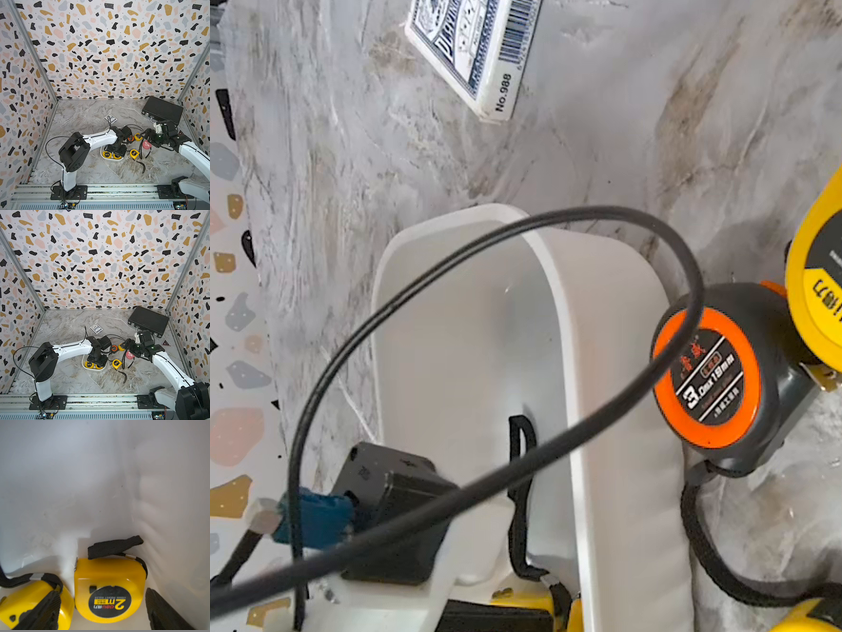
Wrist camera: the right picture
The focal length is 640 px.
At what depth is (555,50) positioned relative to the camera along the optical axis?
31.8cm

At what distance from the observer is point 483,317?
36.1 cm

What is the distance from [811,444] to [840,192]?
8.5cm

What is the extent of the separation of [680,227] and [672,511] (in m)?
0.106

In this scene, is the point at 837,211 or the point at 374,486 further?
the point at 374,486

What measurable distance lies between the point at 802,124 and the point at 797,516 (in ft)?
0.426

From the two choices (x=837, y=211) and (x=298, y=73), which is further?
(x=298, y=73)

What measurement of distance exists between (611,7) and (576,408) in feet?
0.553

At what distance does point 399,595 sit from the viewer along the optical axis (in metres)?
0.204

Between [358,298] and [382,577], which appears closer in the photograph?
[382,577]

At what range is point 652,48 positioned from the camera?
264 millimetres

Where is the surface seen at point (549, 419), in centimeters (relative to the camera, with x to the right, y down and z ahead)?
(1.4, 5.0, 34.0)

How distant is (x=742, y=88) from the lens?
226 millimetres

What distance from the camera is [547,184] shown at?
0.331 m

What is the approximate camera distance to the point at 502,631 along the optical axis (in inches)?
11.43

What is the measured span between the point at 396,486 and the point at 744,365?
0.117 m

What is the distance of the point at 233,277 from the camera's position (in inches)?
32.32

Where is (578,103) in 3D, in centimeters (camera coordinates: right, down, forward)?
(2.7, -9.0, 30.7)

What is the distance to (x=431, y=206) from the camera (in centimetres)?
43.6

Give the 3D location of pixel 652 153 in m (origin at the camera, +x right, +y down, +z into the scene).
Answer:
(0.054, -0.063, 0.268)

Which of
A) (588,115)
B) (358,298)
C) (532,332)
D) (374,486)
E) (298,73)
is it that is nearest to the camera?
(374,486)

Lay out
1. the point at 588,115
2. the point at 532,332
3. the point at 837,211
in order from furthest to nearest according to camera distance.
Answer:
the point at 532,332 > the point at 588,115 > the point at 837,211

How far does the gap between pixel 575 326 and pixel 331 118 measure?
40.4cm
